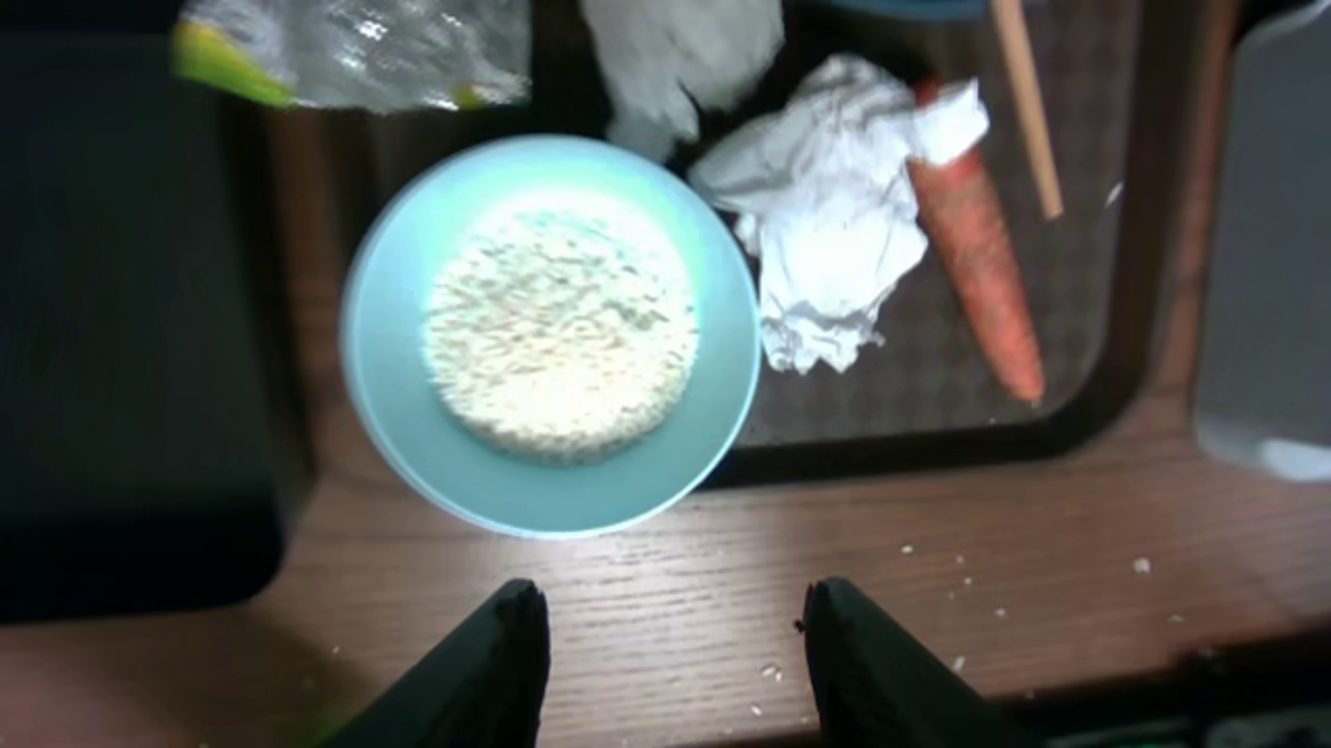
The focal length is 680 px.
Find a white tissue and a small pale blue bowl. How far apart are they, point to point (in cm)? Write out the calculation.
White tissue: pixel (805, 169), depth ≈ 20.5 cm
Small pale blue bowl: pixel (529, 499), depth ≈ 21.8 cm
Difference in the image plane ≈ 13.4 cm
Depth difference = 21.8 − 20.5 = 1.3 cm
Straight-line distance = √(difference in the image plane² + depth difference²) = √(13.4² + 1.3²) = 13.5 cm
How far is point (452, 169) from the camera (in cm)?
18.5
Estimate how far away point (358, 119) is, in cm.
21.8
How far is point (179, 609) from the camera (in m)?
0.227
